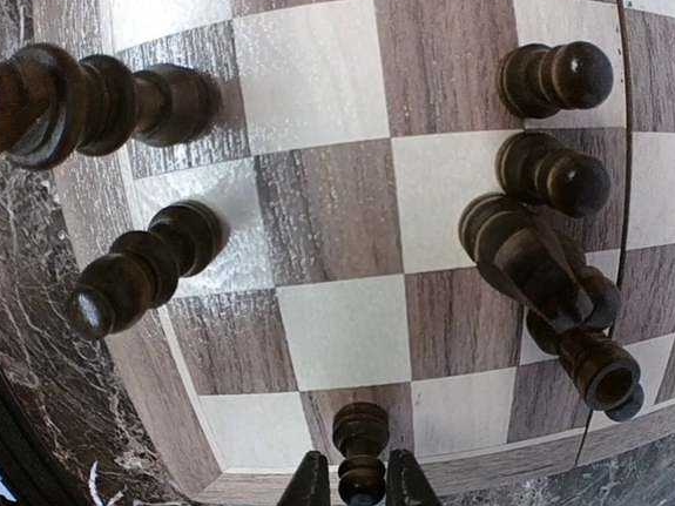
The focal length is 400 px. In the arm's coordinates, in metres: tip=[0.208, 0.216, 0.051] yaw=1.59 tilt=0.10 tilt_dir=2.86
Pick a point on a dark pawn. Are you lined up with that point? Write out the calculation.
Dark pawn: at (360, 433)
Spot straight below the gripper: (357, 468)
Error right in the image ≈ 0.001 m
Error up in the image ≈ 0.006 m
Image right, in the arm's axes = (cos(yaw), sin(yaw)) = (cos(1.59), sin(1.59)) = (-0.019, 1.000)
Image up, in the arm's axes = (-sin(yaw), cos(yaw)) = (-1.000, -0.019)
Move = error right · image right + error up · image up = 0.001 · (-0.019, 1.000) + 0.006 · (-1.000, -0.019) = (-0.006, 0.001) m
New position = tip + move = (0.208, 0.216) + (-0.006, 0.001) = (0.202, 0.217) m
Distance to move = √((-0.006)² + 0.001²) = 0.006 m
Lined up (within 0.02 m)? 0.006 < 0.02, so yes
